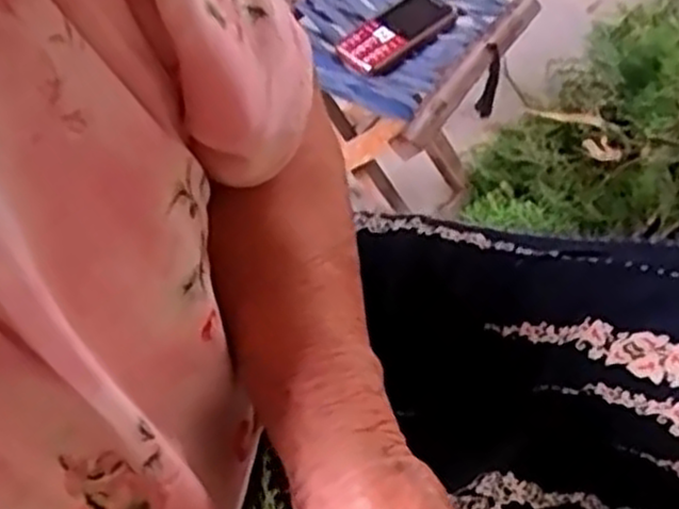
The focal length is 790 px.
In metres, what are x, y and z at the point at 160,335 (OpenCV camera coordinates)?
(-0.060, 0.028, 0.270)

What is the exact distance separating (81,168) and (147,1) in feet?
0.18

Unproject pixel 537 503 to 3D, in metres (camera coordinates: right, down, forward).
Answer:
(0.097, 0.122, 0.379)

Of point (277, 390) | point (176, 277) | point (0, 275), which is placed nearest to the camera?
point (0, 275)

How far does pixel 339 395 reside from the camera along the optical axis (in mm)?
290

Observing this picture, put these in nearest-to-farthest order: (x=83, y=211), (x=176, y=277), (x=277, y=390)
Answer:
(x=83, y=211)
(x=176, y=277)
(x=277, y=390)

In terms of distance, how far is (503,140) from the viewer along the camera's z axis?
0.98m

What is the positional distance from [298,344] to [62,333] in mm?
101

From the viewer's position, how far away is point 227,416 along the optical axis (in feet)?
1.09

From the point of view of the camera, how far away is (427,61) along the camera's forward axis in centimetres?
77.3

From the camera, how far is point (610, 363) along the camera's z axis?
13.22 inches

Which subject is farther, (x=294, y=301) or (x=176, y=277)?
(x=294, y=301)

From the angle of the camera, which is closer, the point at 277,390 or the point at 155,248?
the point at 155,248

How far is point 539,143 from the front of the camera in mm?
962

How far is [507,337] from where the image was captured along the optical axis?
35.4 centimetres

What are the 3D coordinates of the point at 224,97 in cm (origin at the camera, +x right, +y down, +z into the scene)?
(-3.8, -5.1, 26.6)

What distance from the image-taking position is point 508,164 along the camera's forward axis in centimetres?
96.9

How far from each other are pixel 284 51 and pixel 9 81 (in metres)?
0.12

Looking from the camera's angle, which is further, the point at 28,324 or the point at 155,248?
the point at 155,248

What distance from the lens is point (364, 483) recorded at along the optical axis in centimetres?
27.0

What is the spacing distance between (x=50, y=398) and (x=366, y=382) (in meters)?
0.11

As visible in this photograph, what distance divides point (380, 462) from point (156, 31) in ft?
0.52

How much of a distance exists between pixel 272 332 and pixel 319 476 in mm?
60
